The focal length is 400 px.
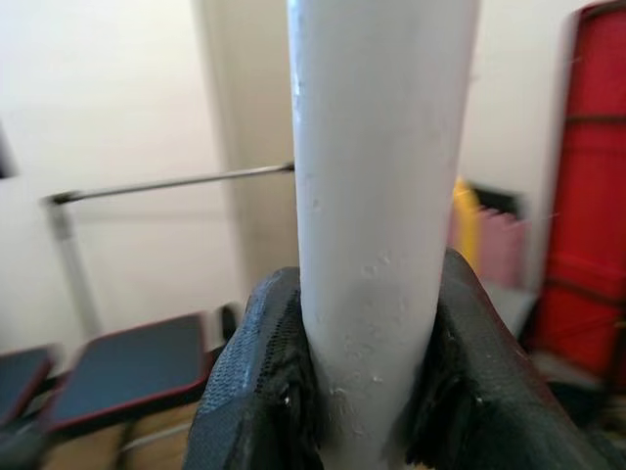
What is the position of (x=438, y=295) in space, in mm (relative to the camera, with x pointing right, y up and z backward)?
(21, -11, -67)

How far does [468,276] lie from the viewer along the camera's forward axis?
0.262 ft

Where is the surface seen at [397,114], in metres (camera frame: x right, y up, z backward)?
(0.013, 0.019, -0.064)

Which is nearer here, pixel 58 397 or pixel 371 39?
pixel 371 39

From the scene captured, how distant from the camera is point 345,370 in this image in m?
0.064

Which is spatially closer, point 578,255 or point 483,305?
point 483,305

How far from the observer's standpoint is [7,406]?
0.782m

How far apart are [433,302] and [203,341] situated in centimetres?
86.5

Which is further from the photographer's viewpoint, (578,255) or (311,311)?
(578,255)

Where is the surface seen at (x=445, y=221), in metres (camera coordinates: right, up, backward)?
(0.021, 0.001, -0.063)

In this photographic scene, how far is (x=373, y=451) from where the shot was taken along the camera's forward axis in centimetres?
6.8

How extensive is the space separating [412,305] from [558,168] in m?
0.984

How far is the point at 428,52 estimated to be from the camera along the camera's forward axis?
62mm

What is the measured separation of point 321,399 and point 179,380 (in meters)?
0.808

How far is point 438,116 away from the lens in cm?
6.7

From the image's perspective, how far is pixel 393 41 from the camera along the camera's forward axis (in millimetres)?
61

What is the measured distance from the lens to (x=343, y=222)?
0.198ft

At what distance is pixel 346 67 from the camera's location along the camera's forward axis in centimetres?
6.4

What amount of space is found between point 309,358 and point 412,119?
44 millimetres

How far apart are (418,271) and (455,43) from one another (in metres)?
0.037

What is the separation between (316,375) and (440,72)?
0.054 metres
